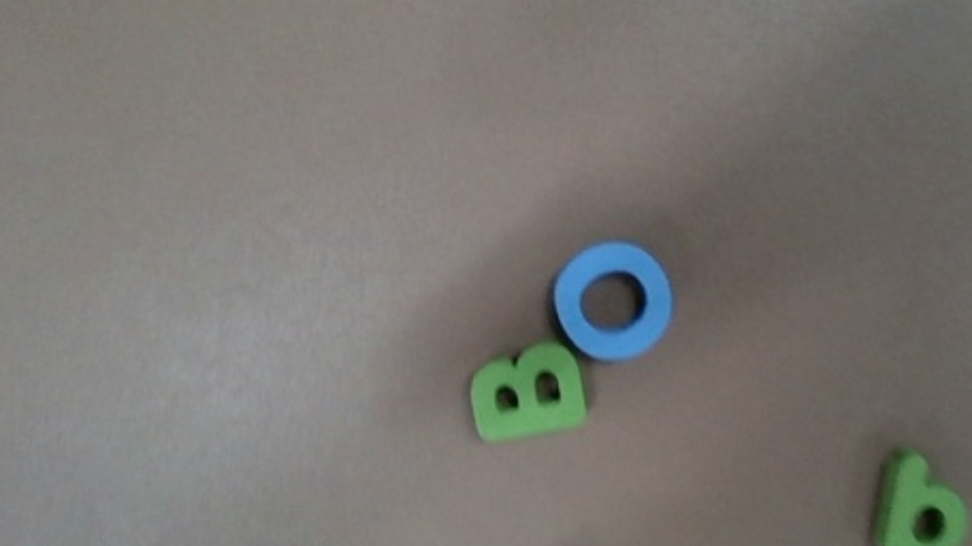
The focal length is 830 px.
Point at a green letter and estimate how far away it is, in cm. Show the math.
Pixel: (510, 402)
Edges: (471, 401), (580, 380)
Apparent span = √((580 - 471)² + (401 - 380)²) = 111 px
Real span ≈ 3.1 cm
Depth = focal length · real span / apparent span = 830 · 3.1 / 111 = 23.2 cm
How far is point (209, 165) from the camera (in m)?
0.225
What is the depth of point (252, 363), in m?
0.234
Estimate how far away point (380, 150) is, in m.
0.229
